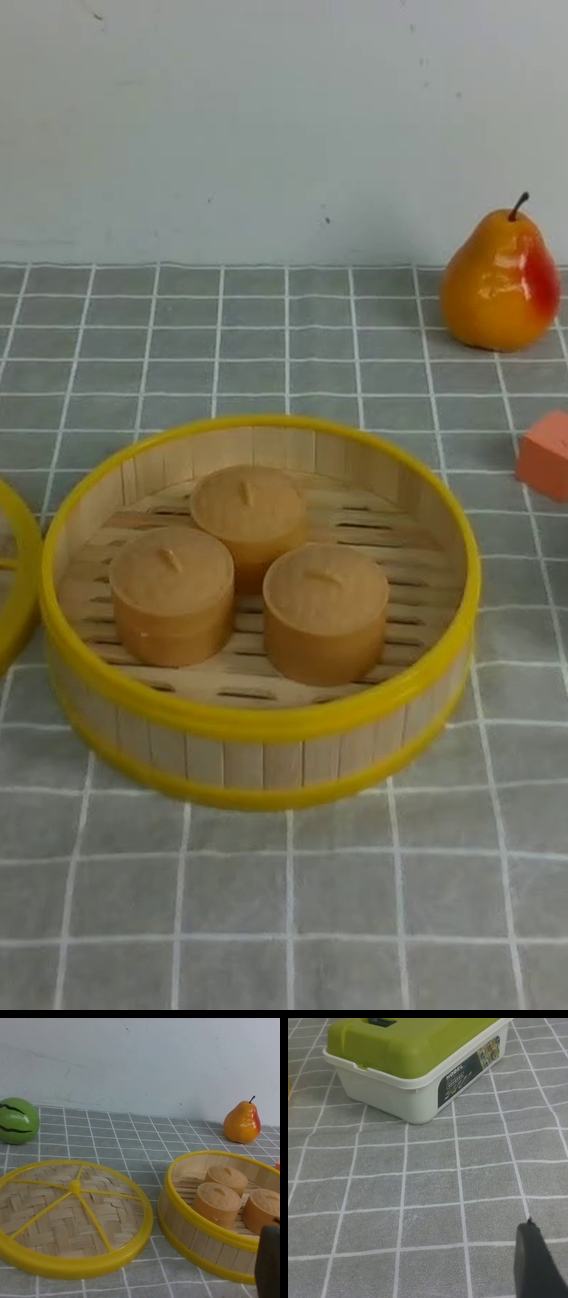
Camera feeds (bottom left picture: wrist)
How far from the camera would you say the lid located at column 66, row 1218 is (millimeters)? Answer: 424 millimeters.
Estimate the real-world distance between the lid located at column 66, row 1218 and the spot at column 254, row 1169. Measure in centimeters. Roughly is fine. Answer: 31 centimeters.
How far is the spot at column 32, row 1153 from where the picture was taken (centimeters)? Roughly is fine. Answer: 59 centimeters.
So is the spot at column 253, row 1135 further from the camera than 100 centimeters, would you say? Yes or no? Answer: No.
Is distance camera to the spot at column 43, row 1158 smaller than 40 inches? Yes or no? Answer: Yes.
